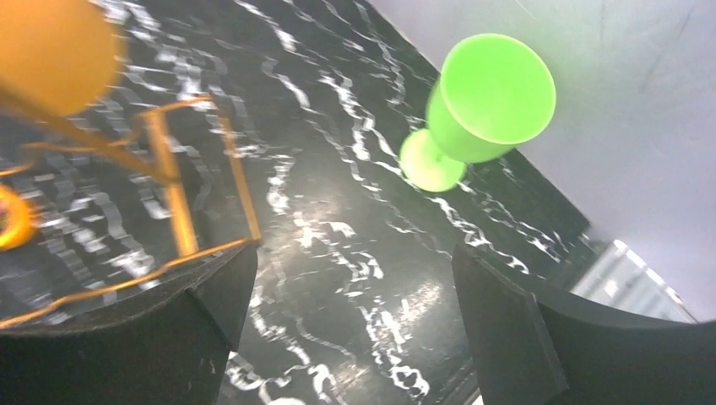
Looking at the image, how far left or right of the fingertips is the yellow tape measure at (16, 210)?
left by 323 mm
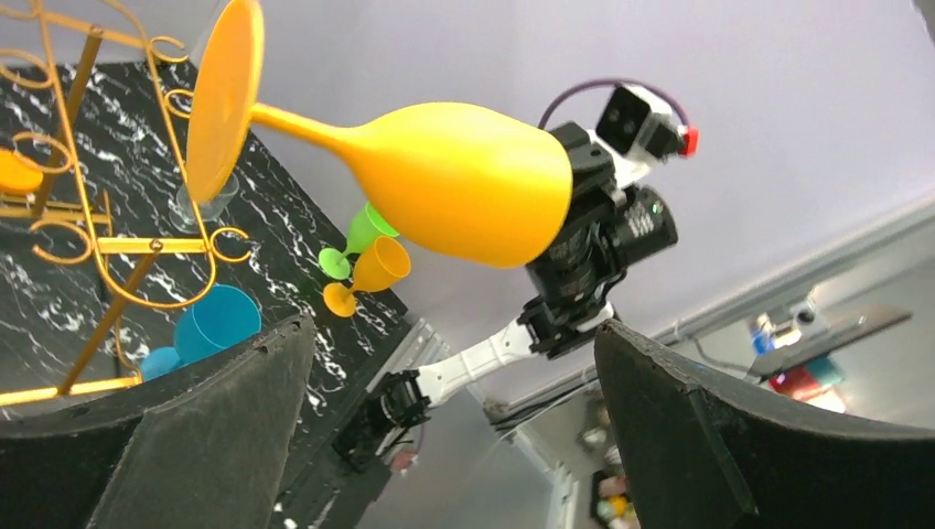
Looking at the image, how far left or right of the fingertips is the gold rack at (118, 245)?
left by 242 mm
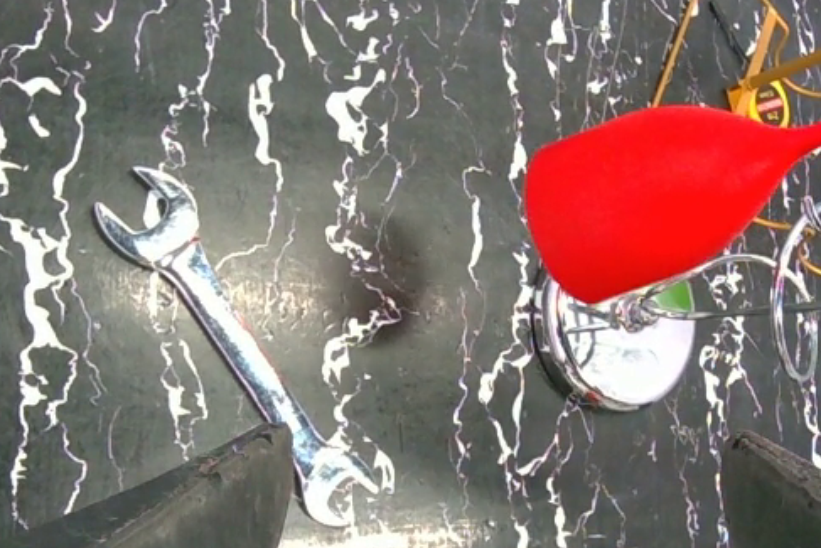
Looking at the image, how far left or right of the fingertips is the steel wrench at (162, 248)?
left by 183 mm
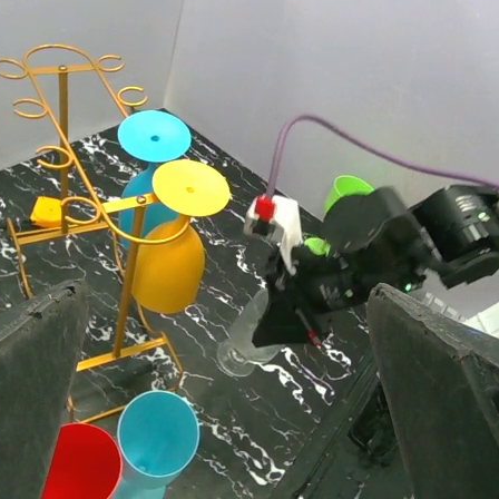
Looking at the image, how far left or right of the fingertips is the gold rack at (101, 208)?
left by 114 mm
